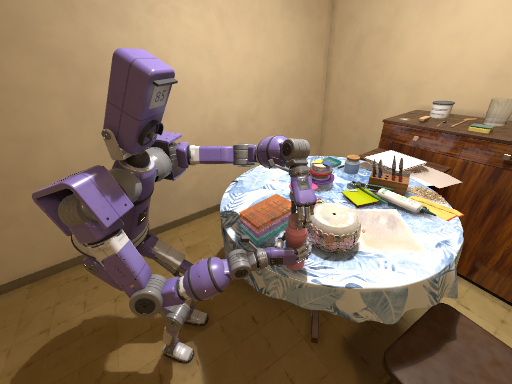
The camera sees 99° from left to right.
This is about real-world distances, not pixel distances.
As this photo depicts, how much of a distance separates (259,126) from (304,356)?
1.927m

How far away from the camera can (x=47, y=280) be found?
1.745 m

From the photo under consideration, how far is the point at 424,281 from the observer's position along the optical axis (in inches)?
27.62

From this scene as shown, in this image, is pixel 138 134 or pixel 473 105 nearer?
pixel 138 134

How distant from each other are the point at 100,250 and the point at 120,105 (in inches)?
15.06

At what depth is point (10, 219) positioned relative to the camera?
4.960 ft

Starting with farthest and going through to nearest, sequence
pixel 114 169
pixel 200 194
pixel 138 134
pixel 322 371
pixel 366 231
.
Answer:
pixel 200 194 > pixel 322 371 > pixel 366 231 > pixel 114 169 > pixel 138 134

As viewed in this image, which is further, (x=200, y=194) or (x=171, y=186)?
(x=200, y=194)

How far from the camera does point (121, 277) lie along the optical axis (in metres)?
0.607

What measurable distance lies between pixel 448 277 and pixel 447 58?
1648 mm

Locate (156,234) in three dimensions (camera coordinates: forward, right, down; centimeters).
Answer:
(213.5, -97.8, 41.8)

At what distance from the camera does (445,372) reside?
0.737 metres

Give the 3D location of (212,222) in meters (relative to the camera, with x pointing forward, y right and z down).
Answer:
(2.246, -0.450, 0.316)

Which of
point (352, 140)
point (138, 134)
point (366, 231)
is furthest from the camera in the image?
point (352, 140)

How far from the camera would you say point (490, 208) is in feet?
4.134

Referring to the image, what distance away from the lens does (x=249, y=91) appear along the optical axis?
205.0 cm

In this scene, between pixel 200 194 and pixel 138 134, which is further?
pixel 200 194

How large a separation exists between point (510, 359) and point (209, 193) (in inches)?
83.70

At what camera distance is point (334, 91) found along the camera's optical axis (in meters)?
2.424

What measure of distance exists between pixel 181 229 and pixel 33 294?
3.770 feet

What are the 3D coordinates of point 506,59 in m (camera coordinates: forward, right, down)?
(1.332, 1.537, -0.813)

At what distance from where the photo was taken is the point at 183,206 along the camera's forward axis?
2.178 meters

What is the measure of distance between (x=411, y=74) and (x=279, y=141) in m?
1.775
